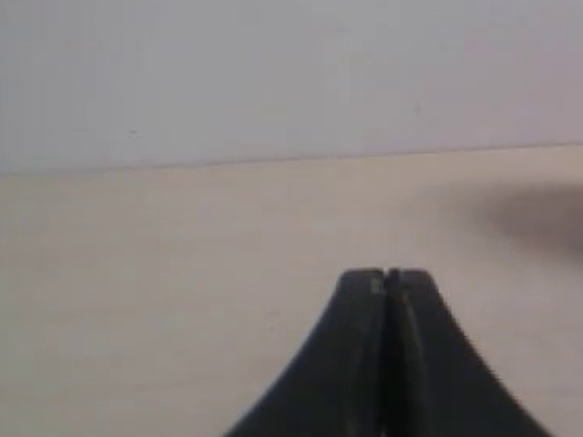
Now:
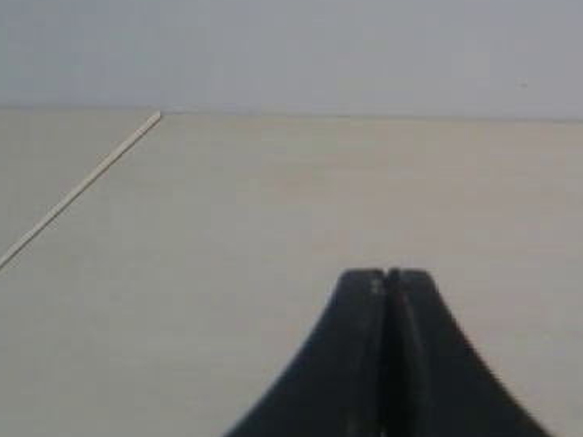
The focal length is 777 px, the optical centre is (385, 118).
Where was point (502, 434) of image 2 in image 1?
on the gripper
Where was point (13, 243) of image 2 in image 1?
out of view
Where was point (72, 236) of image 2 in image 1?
out of view
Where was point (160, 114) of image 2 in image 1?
out of view
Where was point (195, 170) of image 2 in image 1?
out of view
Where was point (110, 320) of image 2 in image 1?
out of view
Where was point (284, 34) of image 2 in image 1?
out of view
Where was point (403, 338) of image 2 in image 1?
on the gripper
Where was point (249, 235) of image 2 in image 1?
out of view
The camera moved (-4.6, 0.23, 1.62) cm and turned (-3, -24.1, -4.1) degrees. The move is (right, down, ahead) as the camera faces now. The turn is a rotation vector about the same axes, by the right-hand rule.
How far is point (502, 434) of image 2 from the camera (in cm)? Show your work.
Match in image 1: it moves with the camera, so can't triangulate
Depth by eye: about 7.4 cm
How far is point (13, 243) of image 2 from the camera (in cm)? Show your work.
Match in image 1: out of view, so can't triangulate
Depth by eye: about 55.0 cm
